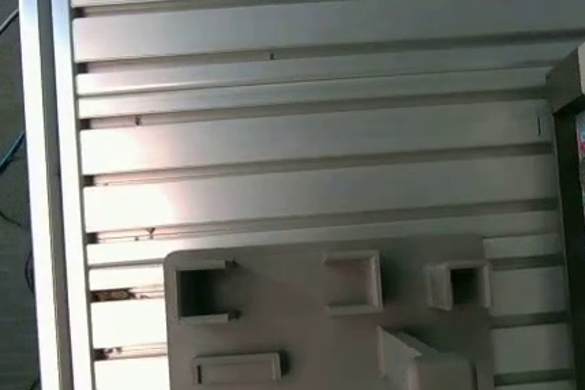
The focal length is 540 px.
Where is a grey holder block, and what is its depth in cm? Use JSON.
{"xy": [259, 367], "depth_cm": 35.2}
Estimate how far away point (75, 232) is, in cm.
36.9
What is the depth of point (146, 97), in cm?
37.5
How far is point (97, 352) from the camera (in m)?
0.370
